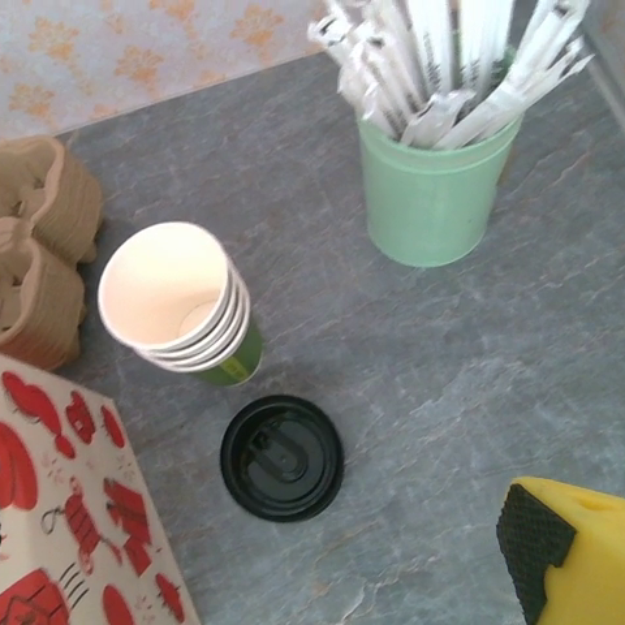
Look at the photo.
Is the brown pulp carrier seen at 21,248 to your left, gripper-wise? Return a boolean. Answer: true
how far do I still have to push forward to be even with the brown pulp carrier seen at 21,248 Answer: 35 centimeters
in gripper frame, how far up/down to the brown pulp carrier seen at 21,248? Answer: 7 centimeters down
